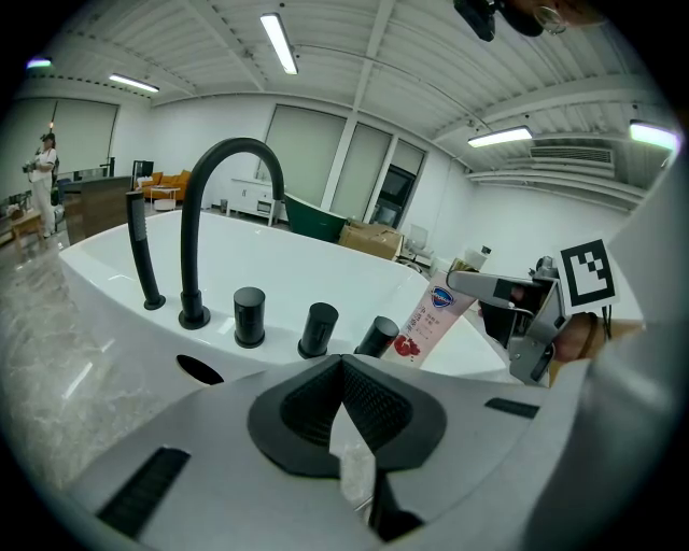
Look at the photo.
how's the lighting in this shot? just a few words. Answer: fairly bright, from ceiling lights
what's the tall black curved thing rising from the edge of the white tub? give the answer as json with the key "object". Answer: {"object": "faucet"}
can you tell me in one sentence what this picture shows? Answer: a fisheye view from a gripper beside a white bathtub with black fixtures, with a second gripper holding a pink tube and a person standing in the background of a large room.
What's the distance between pixel (x=382, y=241) and the bottle located at (x=430, y=319)? Use feet. Round it. Answer: Roughly 7 feet.
